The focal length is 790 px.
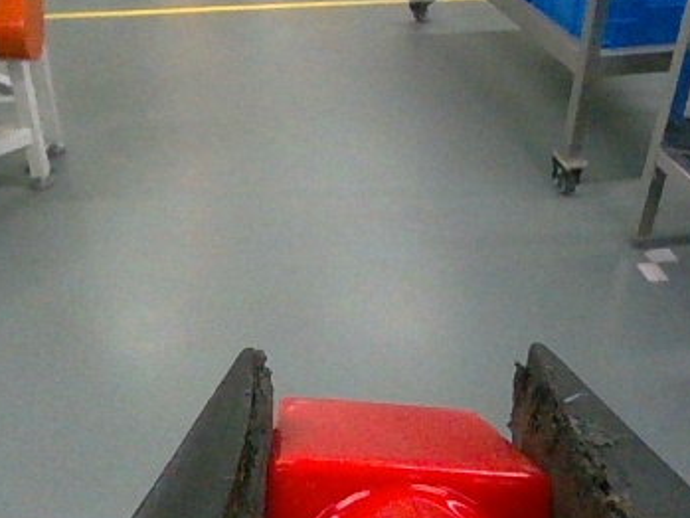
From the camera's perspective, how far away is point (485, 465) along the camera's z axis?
3.53 inches

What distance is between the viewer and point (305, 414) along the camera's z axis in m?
0.10

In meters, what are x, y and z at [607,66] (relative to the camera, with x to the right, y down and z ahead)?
(0.655, -0.483, 1.979)

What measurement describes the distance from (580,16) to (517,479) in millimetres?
2134

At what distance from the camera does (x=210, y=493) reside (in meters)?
0.07

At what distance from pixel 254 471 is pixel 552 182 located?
2.24 meters

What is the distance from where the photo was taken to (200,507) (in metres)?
0.07

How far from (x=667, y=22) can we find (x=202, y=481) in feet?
7.12

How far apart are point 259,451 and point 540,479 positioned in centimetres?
2.9

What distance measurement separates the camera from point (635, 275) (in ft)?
6.16

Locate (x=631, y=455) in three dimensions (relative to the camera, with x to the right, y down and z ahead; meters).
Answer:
(0.028, 0.019, 0.080)

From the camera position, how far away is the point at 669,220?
6.818 ft

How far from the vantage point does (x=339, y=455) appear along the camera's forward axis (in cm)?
8.8

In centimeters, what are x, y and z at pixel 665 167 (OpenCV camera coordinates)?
(72.0, -20.8, 180.4)

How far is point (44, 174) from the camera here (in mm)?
2147

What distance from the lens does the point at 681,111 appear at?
1771mm
